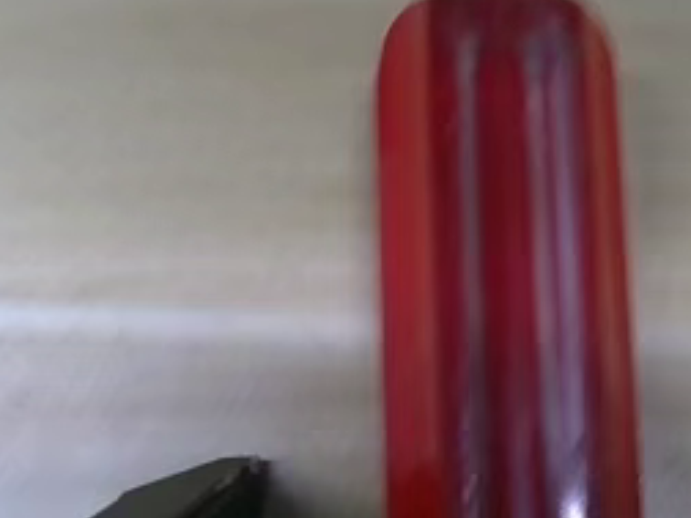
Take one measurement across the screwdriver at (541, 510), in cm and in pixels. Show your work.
Physical size ≈ 2.2 cm
Opposite edges: (384, 516), (639, 507)
Size in the image = √((639 - 384)² + (516 - 507)²) = 255 px
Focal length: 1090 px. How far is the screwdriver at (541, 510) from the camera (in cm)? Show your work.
Distance = focal length · physical size / size in the image = 1090 · 2.2 / 255 = 9.4 cm
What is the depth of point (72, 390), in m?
0.104
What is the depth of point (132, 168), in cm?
10.7
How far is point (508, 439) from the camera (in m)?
0.091
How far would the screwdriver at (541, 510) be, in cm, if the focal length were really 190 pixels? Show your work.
Distance = focal length · physical size / size in the image = 190 · 2.2 / 255 = 1.6 cm
